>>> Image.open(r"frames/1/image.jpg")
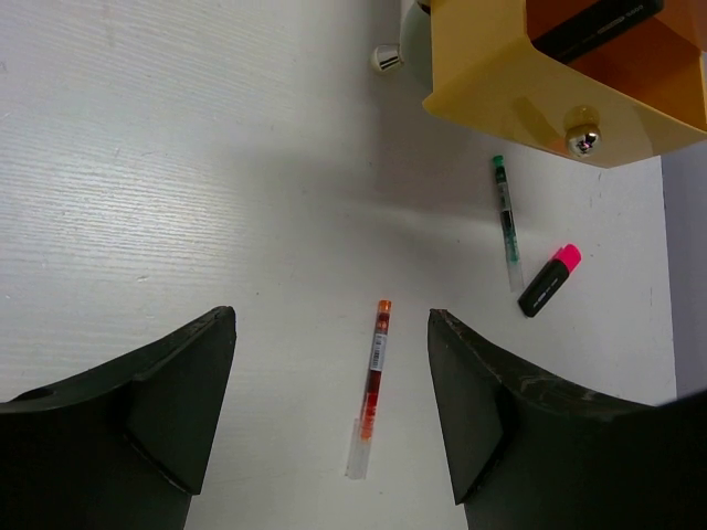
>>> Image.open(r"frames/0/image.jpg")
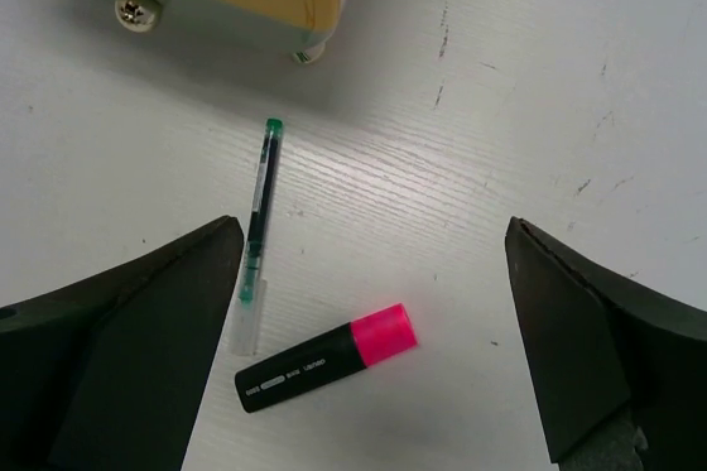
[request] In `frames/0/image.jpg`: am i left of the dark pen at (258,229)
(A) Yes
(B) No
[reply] (B)
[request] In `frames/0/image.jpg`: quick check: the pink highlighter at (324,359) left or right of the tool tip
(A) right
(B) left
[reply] (B)
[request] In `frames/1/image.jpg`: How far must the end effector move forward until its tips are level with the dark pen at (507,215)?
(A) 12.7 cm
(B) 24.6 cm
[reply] (B)
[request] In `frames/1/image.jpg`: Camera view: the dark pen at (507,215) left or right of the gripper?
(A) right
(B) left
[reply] (A)
